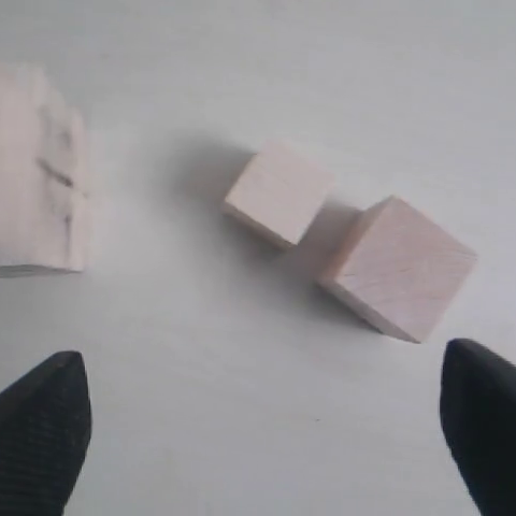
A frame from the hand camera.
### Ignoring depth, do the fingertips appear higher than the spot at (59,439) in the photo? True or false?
true

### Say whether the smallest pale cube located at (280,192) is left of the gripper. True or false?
false

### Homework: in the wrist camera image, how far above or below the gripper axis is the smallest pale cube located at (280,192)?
up 0.5 cm

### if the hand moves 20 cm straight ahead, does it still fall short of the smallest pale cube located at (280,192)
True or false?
false

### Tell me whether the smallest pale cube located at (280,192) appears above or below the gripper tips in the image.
above

